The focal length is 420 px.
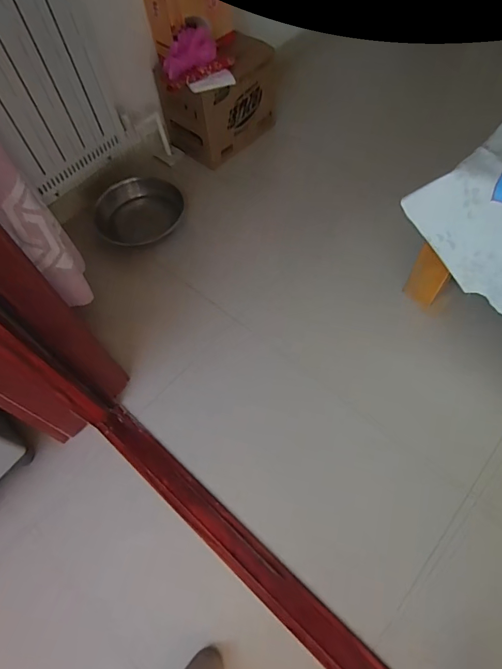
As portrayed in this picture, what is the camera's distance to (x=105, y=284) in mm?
1461

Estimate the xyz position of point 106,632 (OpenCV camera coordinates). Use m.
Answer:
(-0.548, 1.132, 1.580)

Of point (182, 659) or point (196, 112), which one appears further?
point (196, 112)

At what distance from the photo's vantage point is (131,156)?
1.612 metres

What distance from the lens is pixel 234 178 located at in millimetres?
1743

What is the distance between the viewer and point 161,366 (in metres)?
1.339

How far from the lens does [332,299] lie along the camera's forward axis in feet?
4.898

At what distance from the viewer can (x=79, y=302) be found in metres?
1.314

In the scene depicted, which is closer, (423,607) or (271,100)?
(423,607)

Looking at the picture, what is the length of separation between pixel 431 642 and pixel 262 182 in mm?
1605

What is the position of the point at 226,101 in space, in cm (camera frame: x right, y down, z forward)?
(-8.9, -85.6, 153.4)

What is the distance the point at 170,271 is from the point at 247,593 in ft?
3.439

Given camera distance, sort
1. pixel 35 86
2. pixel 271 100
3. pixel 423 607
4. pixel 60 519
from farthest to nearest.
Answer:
1. pixel 271 100
2. pixel 60 519
3. pixel 35 86
4. pixel 423 607

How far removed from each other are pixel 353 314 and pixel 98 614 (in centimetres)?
148.8

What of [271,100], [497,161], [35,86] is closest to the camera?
[497,161]

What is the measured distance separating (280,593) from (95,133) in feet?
4.919

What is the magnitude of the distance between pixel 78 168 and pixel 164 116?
0.413m

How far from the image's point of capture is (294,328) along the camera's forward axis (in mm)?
1460

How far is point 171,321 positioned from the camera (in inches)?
56.67

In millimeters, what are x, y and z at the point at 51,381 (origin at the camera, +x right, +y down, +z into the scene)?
(-459, 109, 961)

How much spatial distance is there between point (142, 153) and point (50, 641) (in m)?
1.849

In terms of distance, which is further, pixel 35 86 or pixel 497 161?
pixel 35 86

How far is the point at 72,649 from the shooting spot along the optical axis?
5.007 feet
